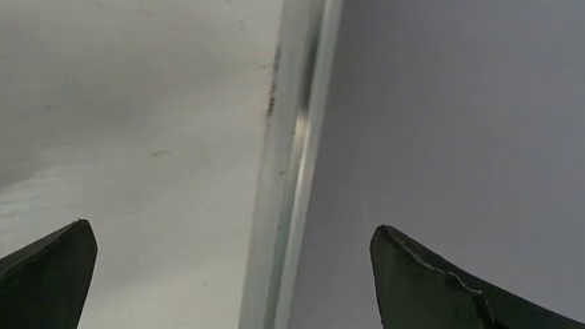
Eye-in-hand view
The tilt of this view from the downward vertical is 47°.
